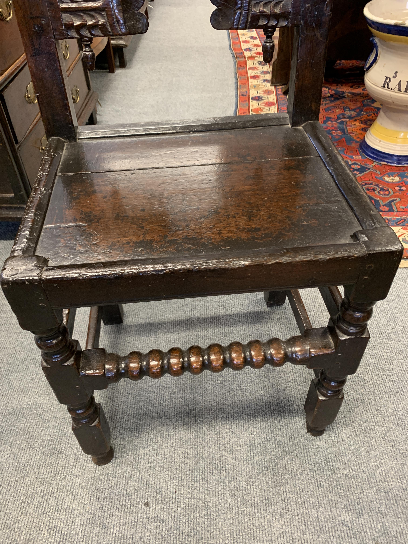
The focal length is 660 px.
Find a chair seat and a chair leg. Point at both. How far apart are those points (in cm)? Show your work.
Chair seat: pixel (193, 211), depth ≈ 95.1 cm
Chair leg: pixel (74, 393), depth ≈ 97.0 cm
Gap in the image plane ≈ 31.8 cm
Depth gap = 97.0 − 95.1 = 1.9 cm
Straight-line distance = √(gap in the image plane² + depth gap²) = √(31.8² + 1.9²) = 31.9 cm
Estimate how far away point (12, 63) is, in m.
1.399
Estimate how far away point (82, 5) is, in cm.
100.6
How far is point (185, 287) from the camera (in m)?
0.875
